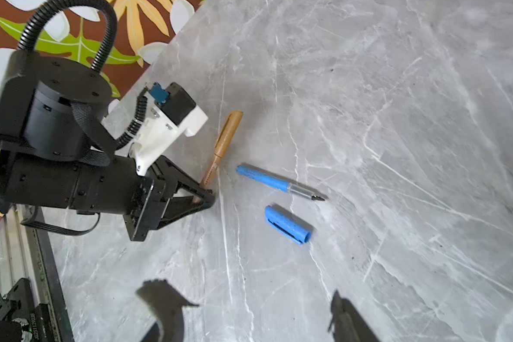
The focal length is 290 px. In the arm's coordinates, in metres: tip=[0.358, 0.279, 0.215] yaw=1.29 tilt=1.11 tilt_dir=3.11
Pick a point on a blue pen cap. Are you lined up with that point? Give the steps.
Blue pen cap: pixel (294, 229)
Spot straight below the gripper: (359, 338)
Gap right in the image: about -0.045 m
Gap up in the image: about 0.091 m
Image right, in the arm's axes = (cos(yaw), sin(yaw)) = (cos(1.29), sin(1.29)) = (0.277, 0.961)
Image up, in the arm's axes = (-sin(yaw), cos(yaw)) = (-0.961, 0.277)
Move = gap right * image right + gap up * image up = -0.045 * (0.277, 0.961) + 0.091 * (-0.961, 0.277) = (-0.100, -0.018) m
New position = tip + move = (0.358, 0.279) + (-0.100, -0.018) = (0.258, 0.261) m
Distance to move = sqrt((-0.100)^2 + (-0.018)^2) = 0.102 m
Lined up (within 0.02 m)? 0.102 >= 0.02, so no
